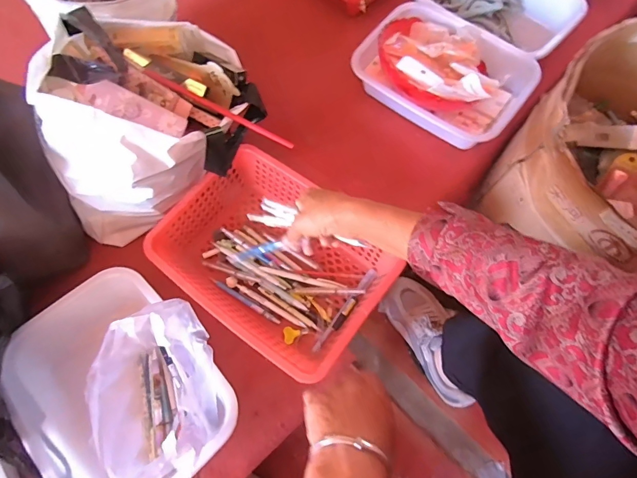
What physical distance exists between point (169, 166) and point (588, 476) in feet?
1.798

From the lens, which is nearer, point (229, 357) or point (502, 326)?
point (502, 326)

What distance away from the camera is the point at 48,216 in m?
0.584

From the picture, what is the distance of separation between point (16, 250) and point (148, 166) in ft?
0.725

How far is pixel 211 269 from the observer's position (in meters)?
0.642

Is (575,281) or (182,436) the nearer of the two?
(575,281)

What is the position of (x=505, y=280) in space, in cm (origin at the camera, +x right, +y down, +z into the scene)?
(14.3, 3.2, 30.5)

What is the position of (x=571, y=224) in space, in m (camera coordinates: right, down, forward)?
(0.364, -0.020, 0.576)

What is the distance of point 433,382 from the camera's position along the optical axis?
69.4 centimetres

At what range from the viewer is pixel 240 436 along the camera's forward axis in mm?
568

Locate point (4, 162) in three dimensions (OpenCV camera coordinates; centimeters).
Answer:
(-44.5, -10.9, 56.6)

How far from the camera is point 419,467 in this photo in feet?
2.200

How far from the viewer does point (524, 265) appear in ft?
0.967

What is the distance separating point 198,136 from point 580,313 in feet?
1.486

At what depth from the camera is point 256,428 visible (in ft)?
1.903

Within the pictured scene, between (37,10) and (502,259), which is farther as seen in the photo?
(37,10)

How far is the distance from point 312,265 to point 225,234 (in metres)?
0.151

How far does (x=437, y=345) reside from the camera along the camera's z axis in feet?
2.189

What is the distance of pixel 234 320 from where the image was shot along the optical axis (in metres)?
0.540

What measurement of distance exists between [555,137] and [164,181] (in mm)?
553

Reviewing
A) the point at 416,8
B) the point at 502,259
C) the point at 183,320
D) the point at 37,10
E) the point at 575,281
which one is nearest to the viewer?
the point at 575,281

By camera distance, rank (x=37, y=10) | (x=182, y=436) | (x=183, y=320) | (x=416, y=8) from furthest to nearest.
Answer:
(x=416, y=8) → (x=37, y=10) → (x=183, y=320) → (x=182, y=436)
